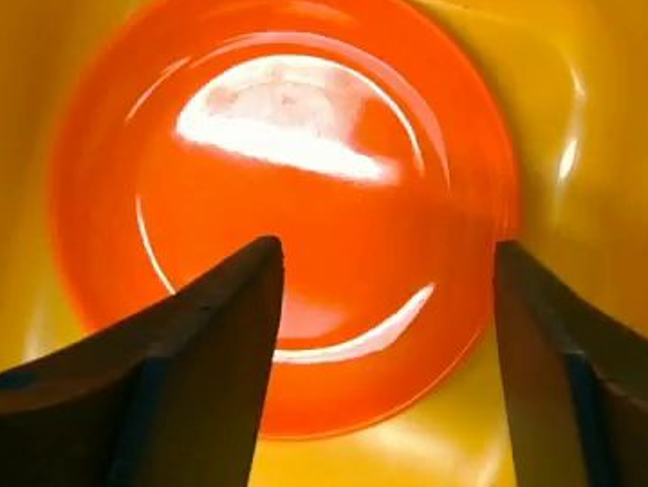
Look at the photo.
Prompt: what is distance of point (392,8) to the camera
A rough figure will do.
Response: 207 millimetres

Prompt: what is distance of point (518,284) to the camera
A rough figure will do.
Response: 112 millimetres

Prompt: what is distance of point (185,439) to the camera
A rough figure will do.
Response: 91 millimetres

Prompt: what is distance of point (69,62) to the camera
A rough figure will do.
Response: 236 millimetres

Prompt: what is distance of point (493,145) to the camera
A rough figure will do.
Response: 210 millimetres

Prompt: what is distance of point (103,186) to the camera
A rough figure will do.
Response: 242 millimetres

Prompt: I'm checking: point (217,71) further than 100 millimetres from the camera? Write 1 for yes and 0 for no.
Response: 1

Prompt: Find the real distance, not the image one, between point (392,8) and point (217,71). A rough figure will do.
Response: 62 millimetres

